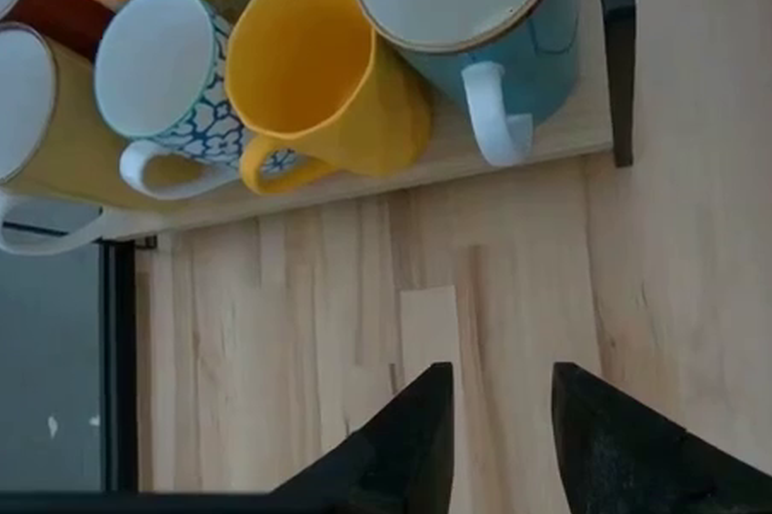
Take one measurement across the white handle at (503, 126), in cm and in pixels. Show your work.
Physical size ≈ 4.5 cm
Opposite edges: (482, 62), (516, 163)
Size in the image = √((516 − 482)² + (163 − 62)²) = 107 px
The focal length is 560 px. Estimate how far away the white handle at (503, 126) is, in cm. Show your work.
Depth = focal length × physical size / size in the image = 560 × 4.5 / 107 = 23.6 cm
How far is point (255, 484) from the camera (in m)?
0.426
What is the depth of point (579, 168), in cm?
36.7
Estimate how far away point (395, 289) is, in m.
0.402
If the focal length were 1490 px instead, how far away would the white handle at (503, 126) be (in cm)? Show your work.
Depth = focal length × physical size / size in the image = 1490 × 4.5 / 107 = 62.7 cm
